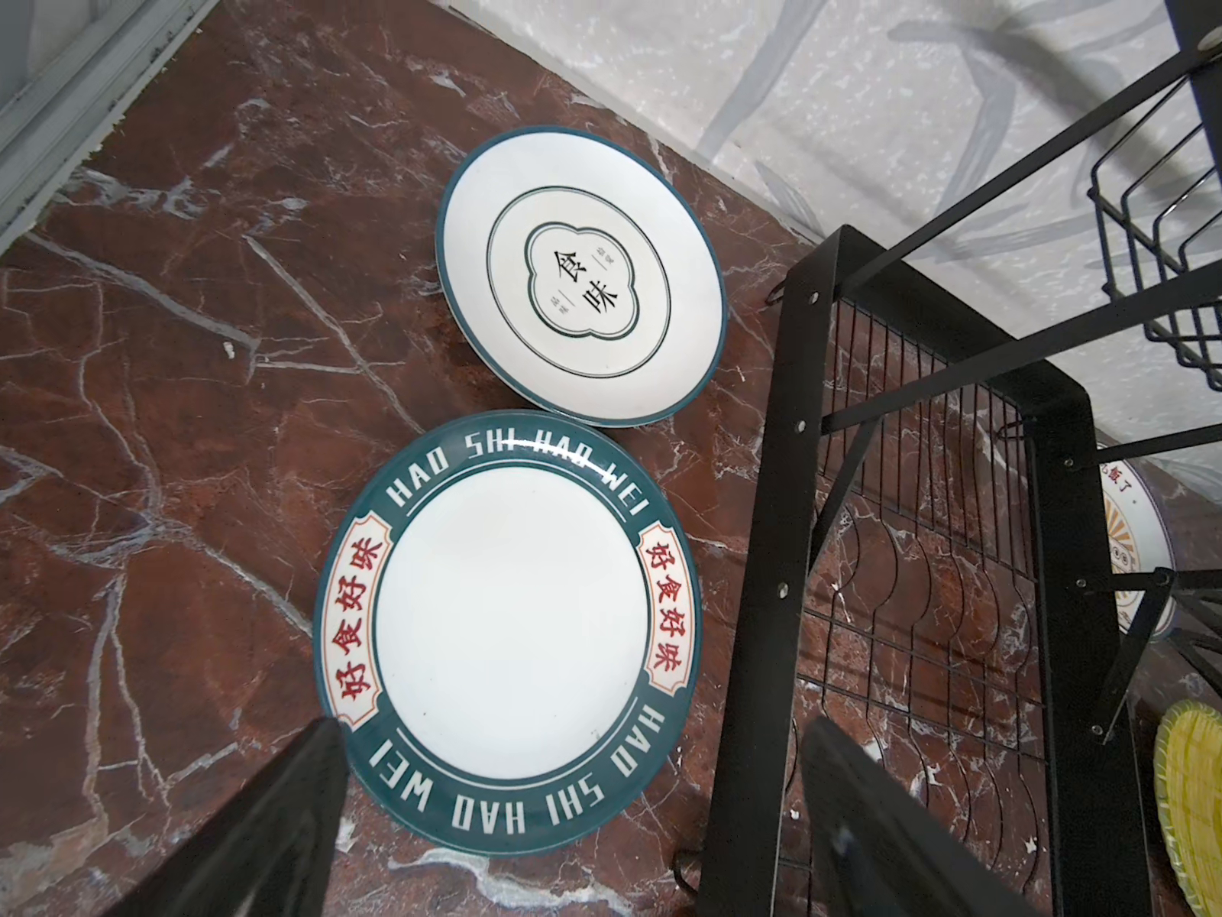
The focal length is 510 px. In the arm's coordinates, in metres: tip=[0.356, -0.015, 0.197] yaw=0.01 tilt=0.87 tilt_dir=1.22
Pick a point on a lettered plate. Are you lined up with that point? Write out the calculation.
Lettered plate: pixel (508, 622)
Where the gripper would land if lowered vertically: (439, 683)
Gap right in the picture ~ 0.033 m
Gap up in the picture ~ 0.028 m
Picture right, in the arm's axes = (cos(yaw), sin(yaw)) = (cos(0.01), sin(0.01)) = (1.000, 0.010)
Picture up, in the arm's axes = (-sin(yaw), cos(yaw)) = (-0.010, 1.000)
Move = gap right * picture right + gap up * picture up = 0.033 * (1.000, 0.010) + 0.028 * (-0.010, 1.000) = (0.033, 0.028) m
Goal = tip + move = (0.356, -0.015) + (0.033, 0.028) = (0.389, 0.013) m
Length of the move = sqrt(0.033**2 + 0.028**2) = 0.043 m
Lined up (within 0.02 m)? 0.043 >= 0.02, so no
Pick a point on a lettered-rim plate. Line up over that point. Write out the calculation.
Lettered-rim plate: pixel (533, 813)
Where the gripper would land if lowered vertically: (439, 683)
Gap right in the picture ~ 0.046 m
Gap up in the picture ~ -0.053 m
Picture right, in the arm's axes = (cos(yaw), sin(yaw)) = (cos(0.01), sin(0.01)) = (1.000, 0.010)
Picture up, in the arm's axes = (-sin(yaw), cos(yaw)) = (-0.010, 1.000)
Move = gap right * picture right + gap up * picture up = 0.046 * (1.000, 0.010) + (-0.053) * (-0.010, 1.000) = (0.047, -0.053) m
Goal = tip + move = (0.356, -0.015) + (0.047, -0.053) = (0.403, -0.068) m
Length of the move = sqrt(0.047**2 + (-0.053)**2) = 0.071 m
Already lined up (within 0.02 m)? 0.071 >= 0.02, so no
